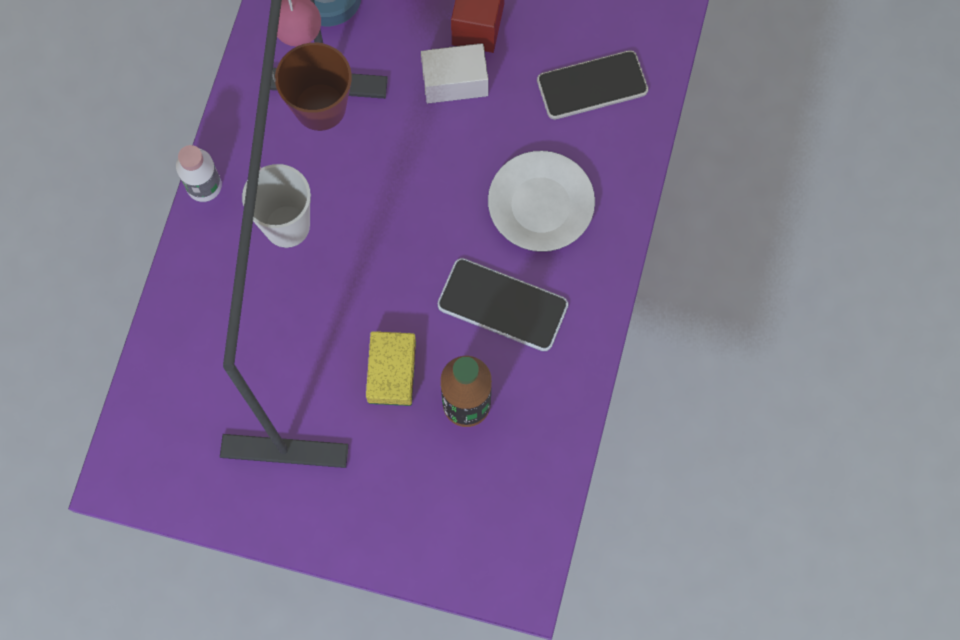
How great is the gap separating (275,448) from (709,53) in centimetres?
142.3

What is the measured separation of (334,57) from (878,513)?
4.906 ft

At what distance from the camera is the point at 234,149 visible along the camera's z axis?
6.558ft

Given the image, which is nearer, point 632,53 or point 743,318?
point 632,53

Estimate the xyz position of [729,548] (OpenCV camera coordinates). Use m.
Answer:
(0.443, 0.406, 2.638)

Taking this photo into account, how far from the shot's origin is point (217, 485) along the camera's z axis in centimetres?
187.3

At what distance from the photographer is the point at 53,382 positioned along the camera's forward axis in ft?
8.920

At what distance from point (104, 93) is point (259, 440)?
124.5 centimetres

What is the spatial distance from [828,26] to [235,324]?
182.2 centimetres

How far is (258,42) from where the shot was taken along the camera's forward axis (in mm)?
2043

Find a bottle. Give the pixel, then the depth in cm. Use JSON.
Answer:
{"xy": [198, 173], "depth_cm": 190.2}

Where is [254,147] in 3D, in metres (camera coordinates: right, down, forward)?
(-0.230, -0.176, 1.515)

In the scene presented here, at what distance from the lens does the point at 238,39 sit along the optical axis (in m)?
2.044

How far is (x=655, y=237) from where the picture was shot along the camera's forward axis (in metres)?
2.799

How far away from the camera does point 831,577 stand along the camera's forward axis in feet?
8.612

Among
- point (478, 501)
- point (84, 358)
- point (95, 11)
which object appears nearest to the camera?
point (478, 501)

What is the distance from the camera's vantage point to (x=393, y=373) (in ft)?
6.156

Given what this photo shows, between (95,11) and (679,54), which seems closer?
(679,54)
